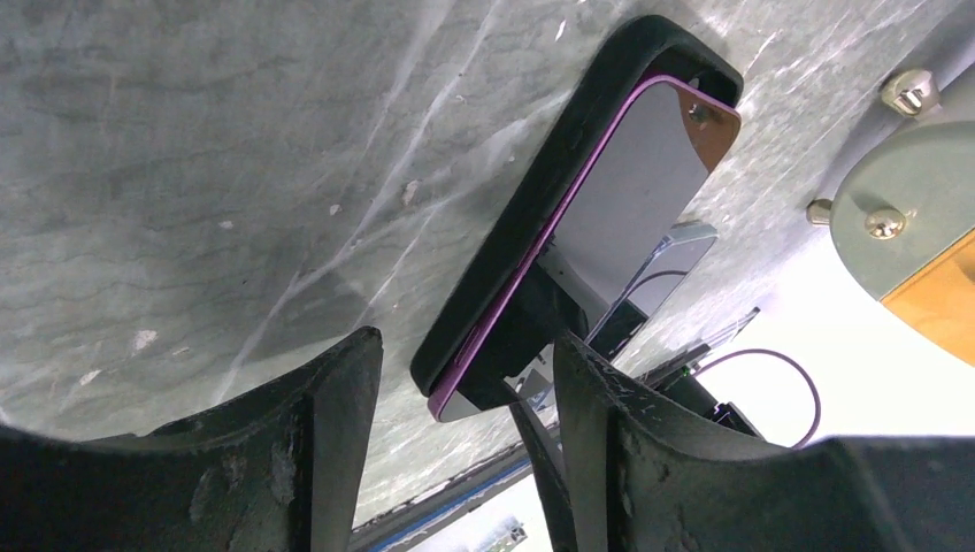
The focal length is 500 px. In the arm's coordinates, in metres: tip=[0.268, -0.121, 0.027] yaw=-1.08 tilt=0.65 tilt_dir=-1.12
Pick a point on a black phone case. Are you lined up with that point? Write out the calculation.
Black phone case: at (558, 173)
Where the gripper would land if lowered vertically: (426, 290)
Gap right in the image ≈ 0.043 m
Gap up in the image ≈ 0.034 m
Image right, in the arm's axes = (cos(yaw), sin(yaw)) = (cos(-1.08), sin(-1.08)) = (0.471, -0.882)
Image up, in the arm's axes = (-sin(yaw), cos(yaw)) = (0.882, 0.471)
Move = gap right × image right + gap up × image up = 0.043 × (0.471, -0.882) + 0.034 × (0.882, 0.471) = (0.050, -0.022) m
Target = tip + move = (0.268, -0.121) + (0.050, -0.022) = (0.318, -0.143) m
Distance to move = √(0.050² + (-0.022)²) = 0.055 m
Lined up (within 0.02 m)? 0.055 ≥ 0.02, so no
